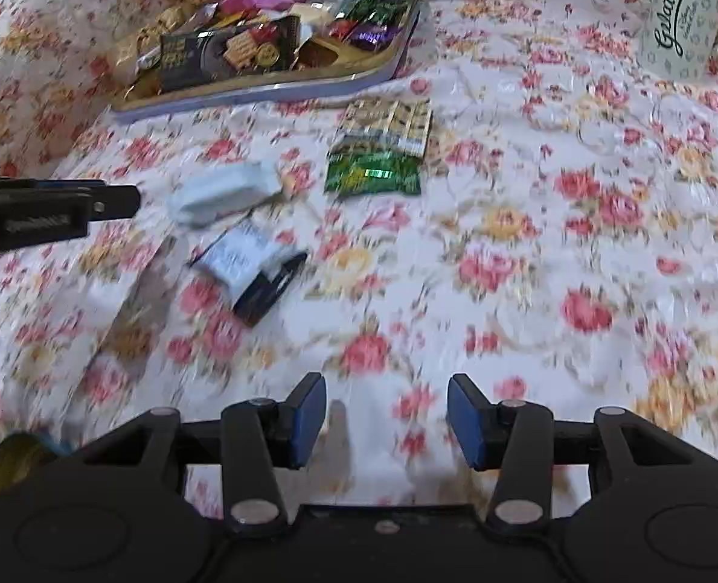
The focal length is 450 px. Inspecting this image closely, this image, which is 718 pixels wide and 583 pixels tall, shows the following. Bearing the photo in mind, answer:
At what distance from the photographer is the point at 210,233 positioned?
0.942 feet

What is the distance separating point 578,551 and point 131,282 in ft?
0.977

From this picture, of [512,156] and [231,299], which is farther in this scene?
[512,156]

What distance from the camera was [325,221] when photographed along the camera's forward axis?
10.62 inches

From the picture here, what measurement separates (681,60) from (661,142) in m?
0.117

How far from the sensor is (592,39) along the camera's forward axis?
344 mm

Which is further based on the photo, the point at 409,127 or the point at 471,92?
the point at 471,92

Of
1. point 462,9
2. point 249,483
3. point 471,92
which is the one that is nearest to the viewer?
point 249,483

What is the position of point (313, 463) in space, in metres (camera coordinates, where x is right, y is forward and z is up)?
(-0.021, 0.193, -0.078)

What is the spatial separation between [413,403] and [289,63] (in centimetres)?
28.6

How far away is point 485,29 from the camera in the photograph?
0.363 metres

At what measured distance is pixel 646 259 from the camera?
0.206 metres

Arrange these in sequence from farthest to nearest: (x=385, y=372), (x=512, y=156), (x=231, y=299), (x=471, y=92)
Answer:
(x=471, y=92)
(x=512, y=156)
(x=231, y=299)
(x=385, y=372)

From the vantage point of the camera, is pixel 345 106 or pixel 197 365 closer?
pixel 197 365

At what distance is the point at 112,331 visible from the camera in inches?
10.26

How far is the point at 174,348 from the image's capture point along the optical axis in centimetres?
24.4

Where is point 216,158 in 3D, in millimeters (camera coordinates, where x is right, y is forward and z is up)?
(-114, 333, 104)

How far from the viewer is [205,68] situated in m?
0.342

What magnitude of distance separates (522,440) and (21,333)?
0.357 meters

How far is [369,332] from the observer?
0.223 m

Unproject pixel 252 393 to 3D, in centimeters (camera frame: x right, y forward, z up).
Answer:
(-5.4, 21.8, -5.1)

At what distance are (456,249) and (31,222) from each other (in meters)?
0.205

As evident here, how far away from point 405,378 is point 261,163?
0.595 feet
